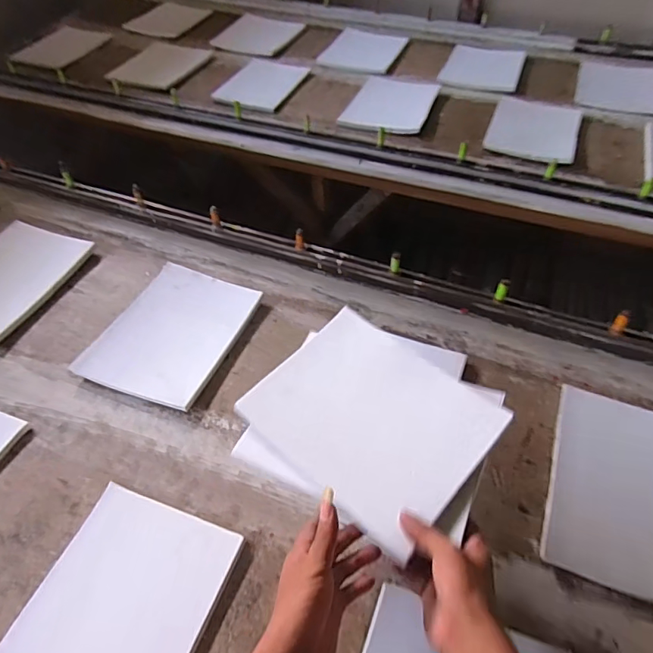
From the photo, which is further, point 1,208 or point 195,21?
point 195,21

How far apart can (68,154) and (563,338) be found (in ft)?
4.506

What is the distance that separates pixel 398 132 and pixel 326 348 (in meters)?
0.676

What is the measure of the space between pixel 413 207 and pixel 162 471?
1111 millimetres

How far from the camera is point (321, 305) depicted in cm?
87.8

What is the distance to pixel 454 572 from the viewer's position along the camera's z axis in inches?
17.40

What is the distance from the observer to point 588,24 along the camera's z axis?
57.18 inches

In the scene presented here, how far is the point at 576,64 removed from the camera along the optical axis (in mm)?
1344

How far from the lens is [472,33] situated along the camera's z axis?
1.452 m

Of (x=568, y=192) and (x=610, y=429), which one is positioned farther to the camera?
(x=568, y=192)

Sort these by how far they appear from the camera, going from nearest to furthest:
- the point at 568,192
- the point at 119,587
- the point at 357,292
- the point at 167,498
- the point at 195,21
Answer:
the point at 119,587 < the point at 167,498 < the point at 357,292 < the point at 568,192 < the point at 195,21

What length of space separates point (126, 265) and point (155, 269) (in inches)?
2.26

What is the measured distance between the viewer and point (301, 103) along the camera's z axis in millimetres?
1276

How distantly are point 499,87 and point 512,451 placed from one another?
1015 millimetres

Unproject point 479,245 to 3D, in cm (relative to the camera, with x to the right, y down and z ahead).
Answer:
(43.7, -23.1, 141.2)

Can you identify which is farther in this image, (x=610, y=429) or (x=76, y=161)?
(x=76, y=161)

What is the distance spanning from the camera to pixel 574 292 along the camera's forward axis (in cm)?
135.4

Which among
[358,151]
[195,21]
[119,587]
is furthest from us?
[195,21]

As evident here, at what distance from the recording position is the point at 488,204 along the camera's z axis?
43.72 inches

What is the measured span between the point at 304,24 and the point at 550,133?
84.9 centimetres

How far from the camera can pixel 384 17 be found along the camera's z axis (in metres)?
1.492

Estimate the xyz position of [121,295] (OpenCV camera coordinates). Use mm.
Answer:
(-372, -56, 896)

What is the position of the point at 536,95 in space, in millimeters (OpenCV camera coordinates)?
(537, -589, 1259)
